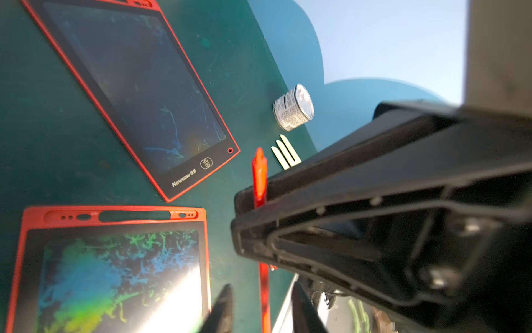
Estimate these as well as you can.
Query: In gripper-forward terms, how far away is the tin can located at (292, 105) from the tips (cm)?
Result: 33.5 centimetres
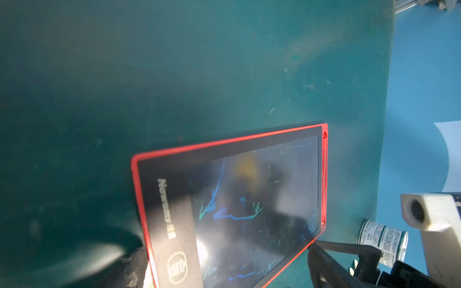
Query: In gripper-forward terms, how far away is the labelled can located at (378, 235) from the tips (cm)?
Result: 15.0 centimetres
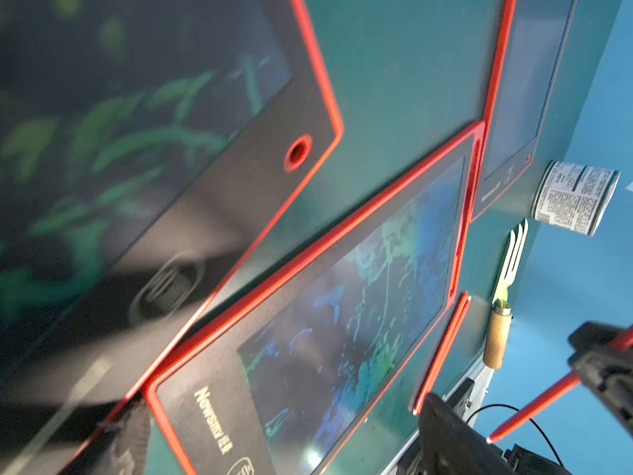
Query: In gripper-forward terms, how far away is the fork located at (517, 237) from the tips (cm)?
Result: 26.2 centimetres
